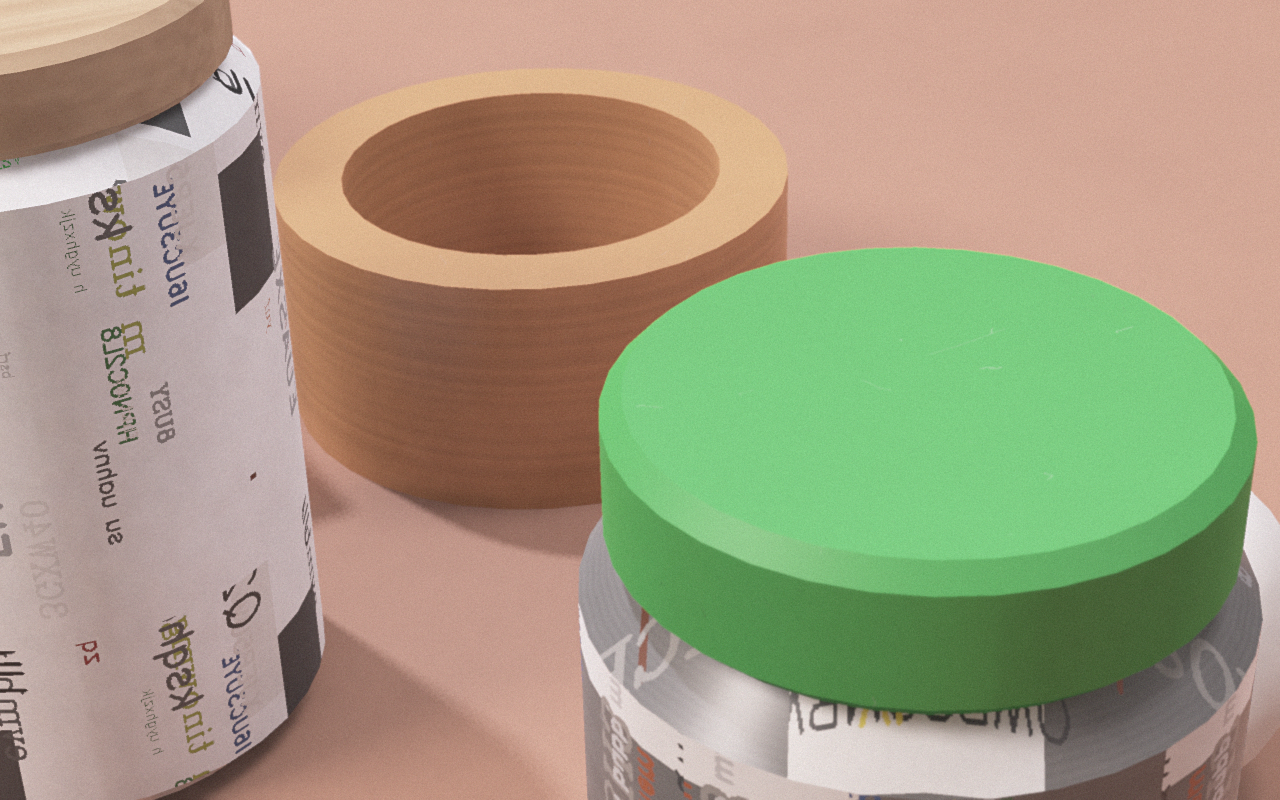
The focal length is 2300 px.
From this vantage point, how far off is the jar near column 919, row 542?
[A] 2 inches
[B] 7 inches
[C] 3 inches
[D] 1 inch
-> [B]
Camera distance of point column 1117, row 692?
[A] 4 inches
[B] 5 inches
[C] 7 inches
-> [C]
Based on this photo, what's the distance between point column 472, row 477 and point column 941, row 502?
[A] 10 inches
[B] 17 inches
-> [A]
Estimate how far from the lens point column 635, row 615 is.
[A] 34 inches
[B] 4 inches
[C] 16 inches
[D] 8 inches
-> [D]
i need the depth for point column 688, row 733
[A] 4 inches
[B] 7 inches
-> [B]
